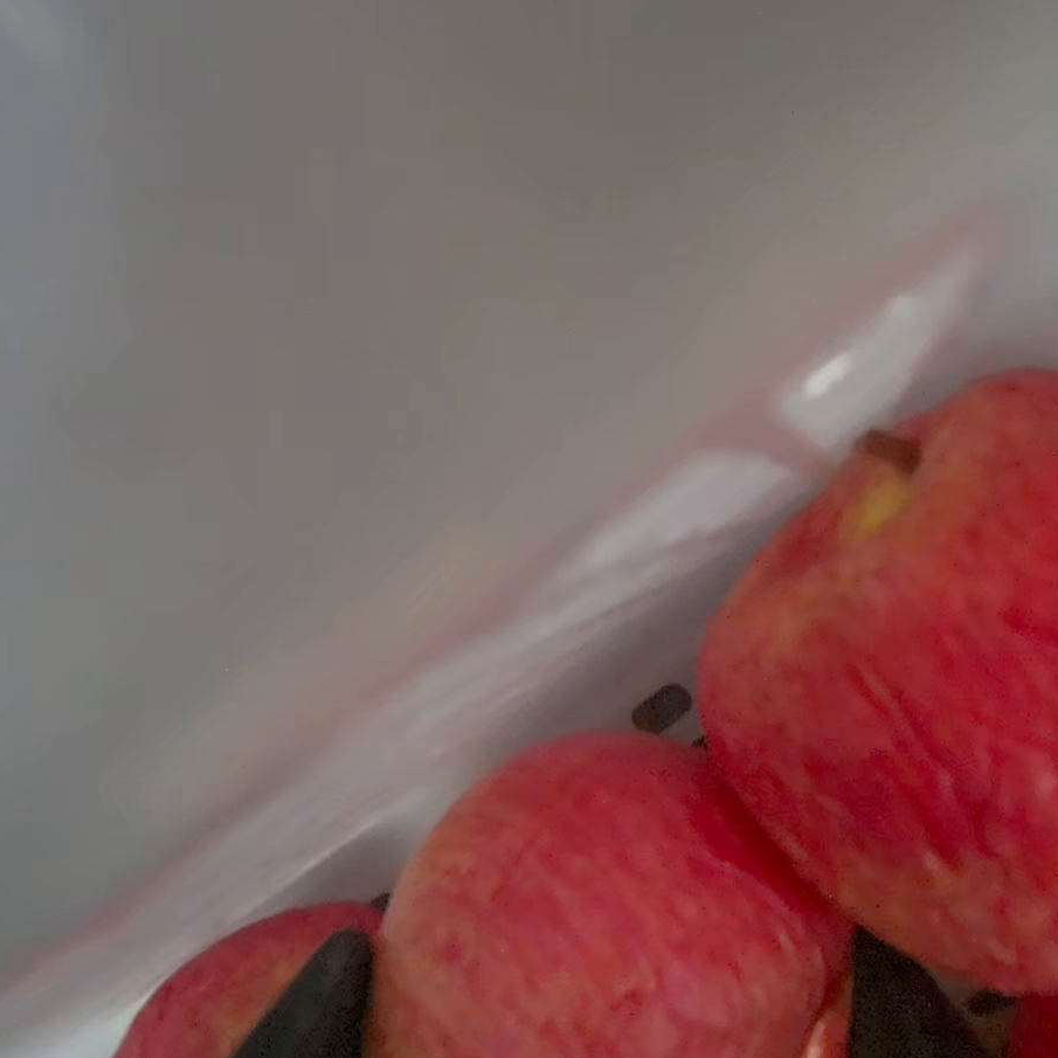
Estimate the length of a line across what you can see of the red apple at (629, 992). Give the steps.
Real size: about 4.9 cm
Edges: (375, 992), (835, 992)
Size in the image = 835 - 375 = 460 px
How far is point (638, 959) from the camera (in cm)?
7.8
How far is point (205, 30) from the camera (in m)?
0.116
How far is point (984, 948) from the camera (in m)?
0.064
